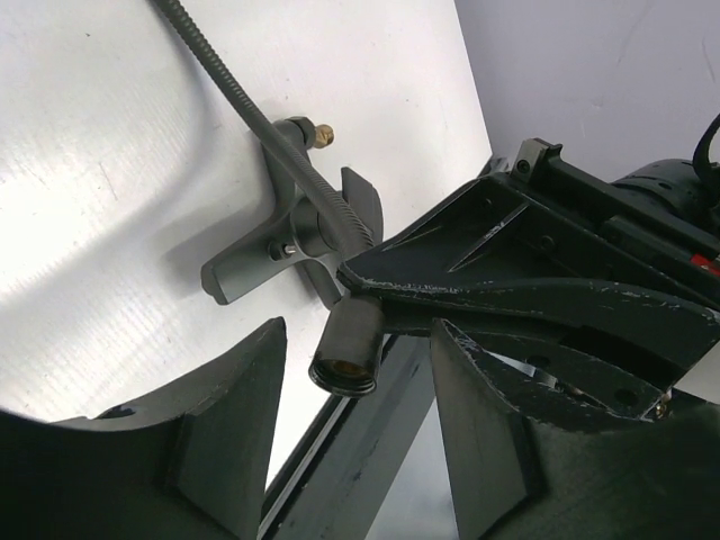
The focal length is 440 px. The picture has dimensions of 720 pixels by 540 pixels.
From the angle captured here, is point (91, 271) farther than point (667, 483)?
Yes

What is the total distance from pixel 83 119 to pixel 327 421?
1.084ft

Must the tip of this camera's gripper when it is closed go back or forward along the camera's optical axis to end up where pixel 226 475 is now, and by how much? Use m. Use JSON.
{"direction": "back", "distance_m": 0.061}

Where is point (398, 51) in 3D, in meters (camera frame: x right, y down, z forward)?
(0.044, -0.278, 0.541)

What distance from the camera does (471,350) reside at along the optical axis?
0.113 m

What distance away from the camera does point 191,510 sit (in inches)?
2.83

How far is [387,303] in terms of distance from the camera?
6.20 inches

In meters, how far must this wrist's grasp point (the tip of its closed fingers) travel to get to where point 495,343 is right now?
0.056

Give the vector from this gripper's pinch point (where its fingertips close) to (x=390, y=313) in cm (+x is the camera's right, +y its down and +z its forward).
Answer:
(1.2, -0.4, 0.9)

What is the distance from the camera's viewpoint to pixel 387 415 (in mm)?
521

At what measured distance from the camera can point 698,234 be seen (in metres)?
0.156

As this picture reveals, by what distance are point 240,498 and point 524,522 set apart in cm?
6.1

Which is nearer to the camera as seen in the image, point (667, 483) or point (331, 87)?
point (667, 483)

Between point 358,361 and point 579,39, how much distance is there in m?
0.729

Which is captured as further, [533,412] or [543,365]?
[543,365]

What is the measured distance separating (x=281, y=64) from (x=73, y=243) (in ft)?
0.769

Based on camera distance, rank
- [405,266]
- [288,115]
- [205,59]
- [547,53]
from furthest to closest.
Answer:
[547,53] → [288,115] → [205,59] → [405,266]

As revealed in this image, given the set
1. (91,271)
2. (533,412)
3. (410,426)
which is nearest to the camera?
(533,412)

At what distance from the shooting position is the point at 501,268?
0.164 meters

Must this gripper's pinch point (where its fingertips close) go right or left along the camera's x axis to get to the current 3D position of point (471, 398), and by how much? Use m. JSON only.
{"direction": "right", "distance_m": 0.025}

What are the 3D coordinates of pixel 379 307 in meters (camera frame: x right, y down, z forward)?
(0.006, 0.011, 0.154)

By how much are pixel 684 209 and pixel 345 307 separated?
0.522ft

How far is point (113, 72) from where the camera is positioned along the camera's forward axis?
0.909ft

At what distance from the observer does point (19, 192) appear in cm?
23.9

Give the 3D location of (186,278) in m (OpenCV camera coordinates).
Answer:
(-0.128, 0.001, 0.319)

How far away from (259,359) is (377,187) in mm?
415

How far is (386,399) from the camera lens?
52.0 centimetres
